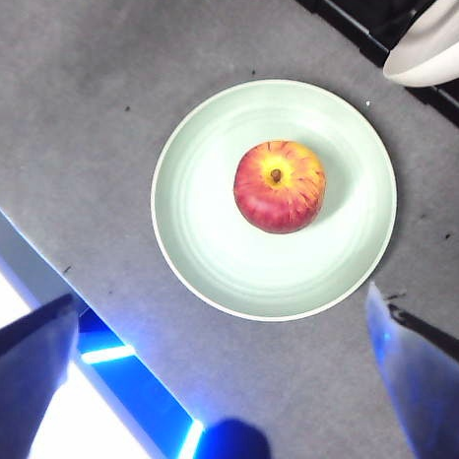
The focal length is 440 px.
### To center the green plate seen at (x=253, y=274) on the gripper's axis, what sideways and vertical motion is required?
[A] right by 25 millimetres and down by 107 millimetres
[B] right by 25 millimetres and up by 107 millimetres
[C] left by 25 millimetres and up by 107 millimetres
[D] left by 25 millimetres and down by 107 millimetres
[A] right by 25 millimetres and down by 107 millimetres

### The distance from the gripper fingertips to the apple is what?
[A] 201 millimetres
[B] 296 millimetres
[A] 201 millimetres

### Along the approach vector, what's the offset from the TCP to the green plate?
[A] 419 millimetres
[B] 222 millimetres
[B] 222 millimetres

